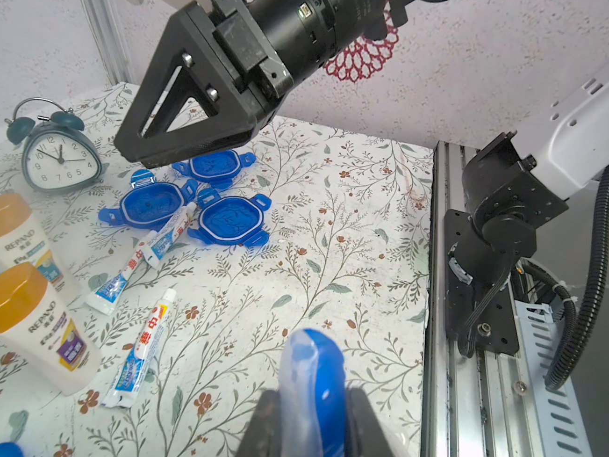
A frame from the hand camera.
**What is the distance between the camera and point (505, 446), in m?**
Approximately 0.255 m

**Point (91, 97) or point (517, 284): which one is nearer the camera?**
Point (517, 284)

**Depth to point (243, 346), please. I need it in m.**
Approximately 0.311 m

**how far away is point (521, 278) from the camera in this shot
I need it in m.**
Approximately 0.367 m

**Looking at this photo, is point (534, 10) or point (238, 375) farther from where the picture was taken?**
Point (534, 10)

